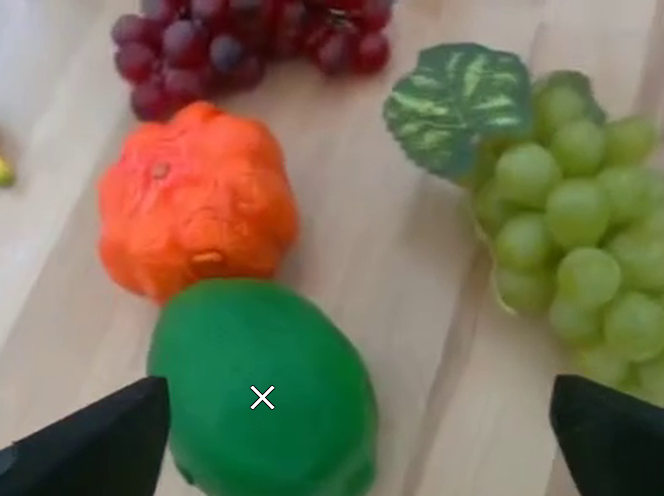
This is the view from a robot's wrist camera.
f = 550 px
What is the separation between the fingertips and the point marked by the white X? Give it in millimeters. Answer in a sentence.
The Euclidean distance from the gripper fingertips to the point marked by the white X is 55 mm.

